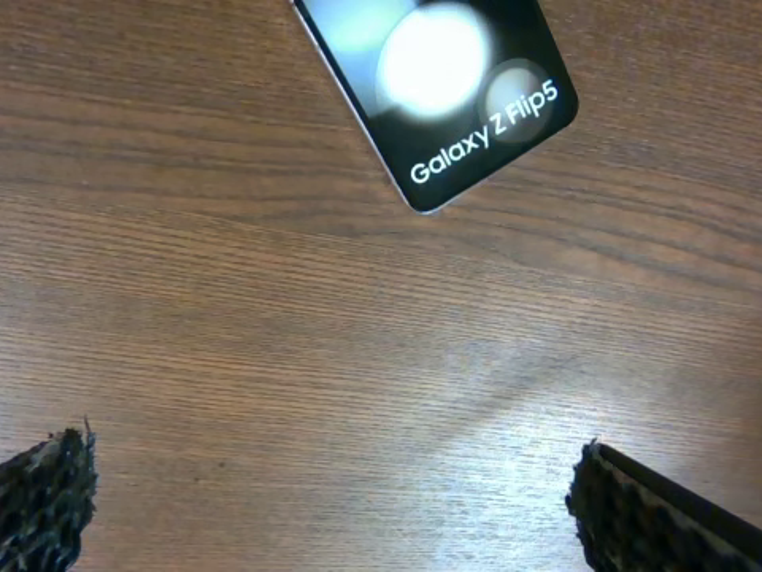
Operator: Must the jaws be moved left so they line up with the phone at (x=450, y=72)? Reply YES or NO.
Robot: NO
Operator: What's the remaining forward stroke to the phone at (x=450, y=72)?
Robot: Looks like 0.118 m.
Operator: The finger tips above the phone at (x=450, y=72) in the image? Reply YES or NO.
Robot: NO.
